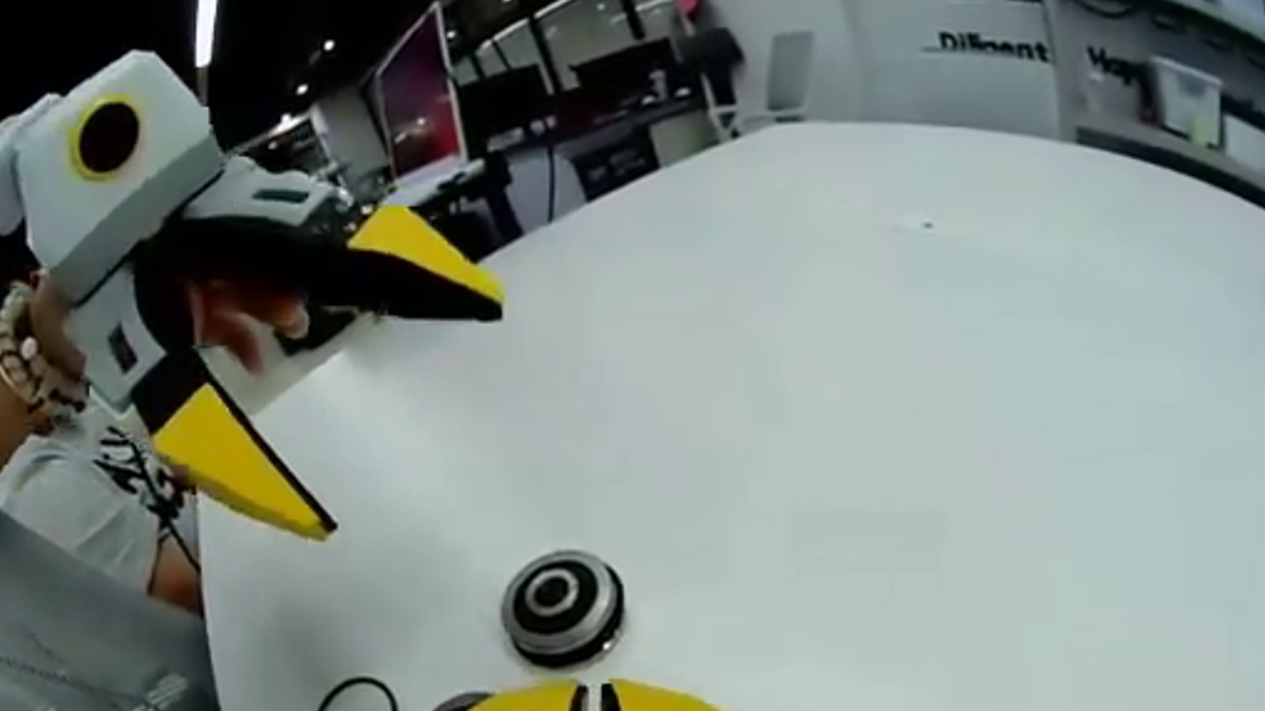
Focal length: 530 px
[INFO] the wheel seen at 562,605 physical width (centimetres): 4.4
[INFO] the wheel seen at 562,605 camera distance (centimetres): 16.9
